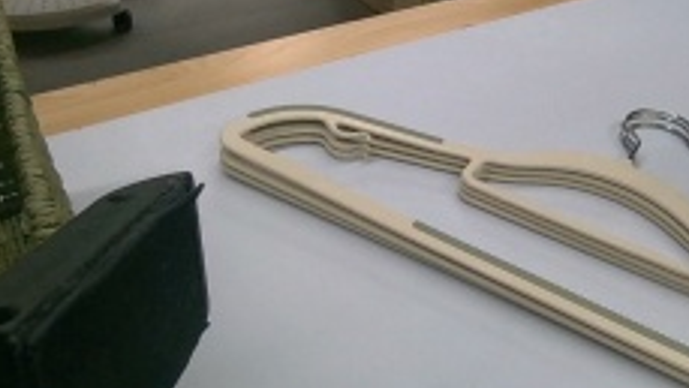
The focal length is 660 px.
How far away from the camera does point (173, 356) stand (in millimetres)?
88

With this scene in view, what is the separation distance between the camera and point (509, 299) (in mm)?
313

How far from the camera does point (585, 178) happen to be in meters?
0.380

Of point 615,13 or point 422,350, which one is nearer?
point 422,350

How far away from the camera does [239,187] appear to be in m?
0.390

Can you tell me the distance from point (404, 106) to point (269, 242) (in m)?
0.156

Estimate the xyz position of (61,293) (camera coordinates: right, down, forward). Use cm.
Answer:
(-2.7, 1.0, 6.8)

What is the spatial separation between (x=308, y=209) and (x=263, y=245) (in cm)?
3.4

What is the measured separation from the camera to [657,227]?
35.1 cm

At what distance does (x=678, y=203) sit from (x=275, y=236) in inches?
8.94

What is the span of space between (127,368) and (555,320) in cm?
25.9

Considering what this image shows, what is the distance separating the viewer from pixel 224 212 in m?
0.372

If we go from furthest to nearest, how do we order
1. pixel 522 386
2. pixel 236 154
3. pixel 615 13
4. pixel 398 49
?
pixel 615 13
pixel 398 49
pixel 236 154
pixel 522 386

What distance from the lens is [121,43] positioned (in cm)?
186.2

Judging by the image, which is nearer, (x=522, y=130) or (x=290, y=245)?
(x=290, y=245)

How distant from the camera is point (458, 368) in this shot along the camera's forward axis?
0.287 metres

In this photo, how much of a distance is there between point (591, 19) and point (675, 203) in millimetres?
270

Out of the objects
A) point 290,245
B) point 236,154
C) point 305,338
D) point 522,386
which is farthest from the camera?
point 236,154

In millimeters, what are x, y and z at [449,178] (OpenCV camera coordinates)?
(64, -9, 392)

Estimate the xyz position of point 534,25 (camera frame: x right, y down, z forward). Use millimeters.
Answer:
(168, -149, 557)

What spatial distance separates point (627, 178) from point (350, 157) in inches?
6.64

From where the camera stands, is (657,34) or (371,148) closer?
(371,148)

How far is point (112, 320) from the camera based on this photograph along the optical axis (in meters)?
0.075
